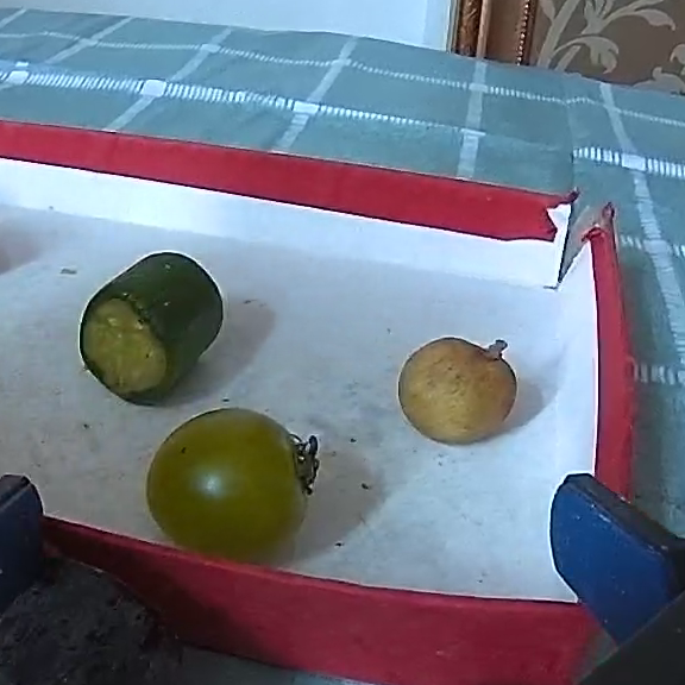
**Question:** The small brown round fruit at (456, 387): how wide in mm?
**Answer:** About 30 mm

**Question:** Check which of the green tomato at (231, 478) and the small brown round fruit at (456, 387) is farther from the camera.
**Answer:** The small brown round fruit

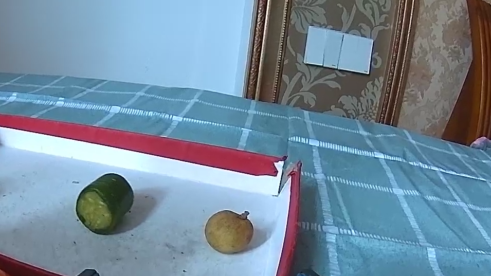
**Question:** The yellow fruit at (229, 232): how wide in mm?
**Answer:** About 31 mm

